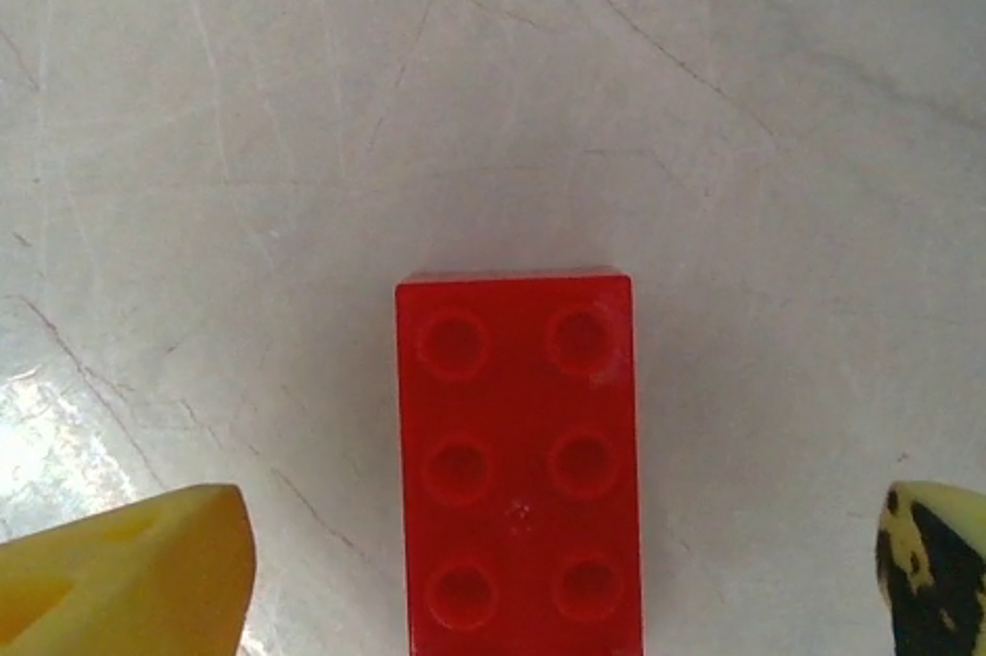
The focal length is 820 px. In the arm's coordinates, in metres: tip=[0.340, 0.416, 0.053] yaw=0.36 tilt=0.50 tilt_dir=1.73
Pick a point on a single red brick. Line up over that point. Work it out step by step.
Single red brick: at (514, 485)
Where the gripper would land: (549, 481)
Gap right in the picture ~ -0.004 m
Gap up in the picture ~ 0.000 m
Picture right, in the arm's axes = (cos(yaw), sin(yaw)) = (cos(0.36), sin(0.36)) = (0.936, 0.352)
Picture up, in the arm's axes = (-sin(yaw), cos(yaw)) = (-0.352, 0.936)
Move = gap right * picture right + gap up * picture up = -0.004 * (0.936, 0.352) + 0.000 * (-0.352, 0.936) = (-0.004, -0.001) m
New position = tip + move = (0.340, 0.416) + (-0.004, -0.001) = (0.336, 0.415) m
Distance to move = sqrt((-0.004)**2 + (-0.001)**2) = 0.004 m
Lined up to begin with (within 0.02 m)? 0.004 < 0.02, so yes
